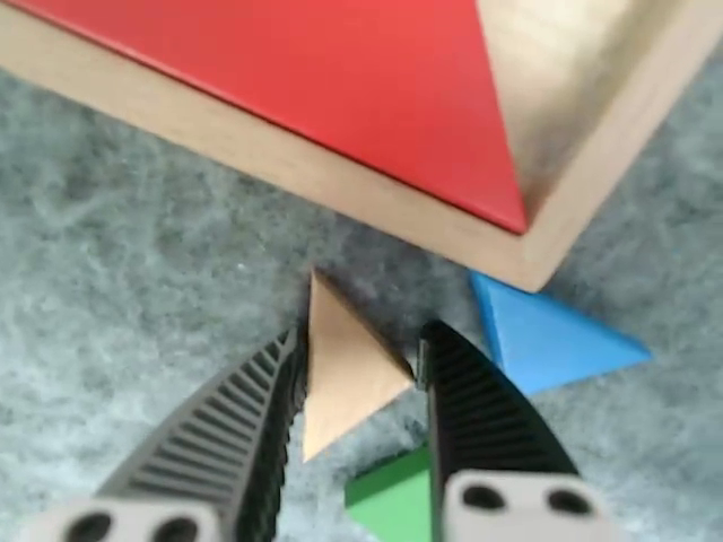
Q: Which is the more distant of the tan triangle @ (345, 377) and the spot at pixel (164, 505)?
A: I think the tan triangle @ (345, 377).
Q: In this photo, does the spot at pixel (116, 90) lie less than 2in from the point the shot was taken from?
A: No.
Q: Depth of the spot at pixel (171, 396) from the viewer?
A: It's about 125mm away.
